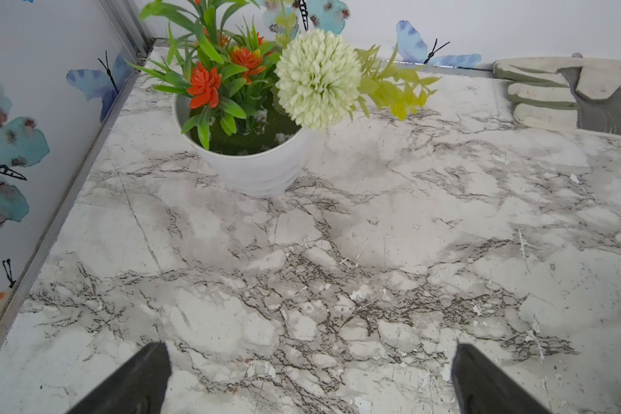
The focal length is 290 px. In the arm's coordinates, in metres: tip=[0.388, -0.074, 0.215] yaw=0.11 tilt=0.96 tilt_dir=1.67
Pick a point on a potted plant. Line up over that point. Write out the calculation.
Potted plant: at (259, 92)
Where the gripper would land: (303, 357)
Error right in the picture: about -0.036 m
Error up in the picture: about 0.178 m
Picture right, in the arm's axes = (cos(yaw), sin(yaw)) = (cos(0.11), sin(0.11)) = (0.994, 0.110)
Picture up, in the arm's axes = (-sin(yaw), cos(yaw)) = (-0.110, 0.994)
Move = error right * picture right + error up * picture up = -0.036 * (0.994, 0.110) + 0.178 * (-0.110, 0.994) = (-0.055, 0.173) m
New position = tip + move = (0.388, -0.074) + (-0.055, 0.173) = (0.333, 0.099) m
Length of the move = sqrt((-0.055)^2 + 0.173^2) = 0.182 m
Lined up to begin with (within 0.02 m)? 0.182 >= 0.02, so no
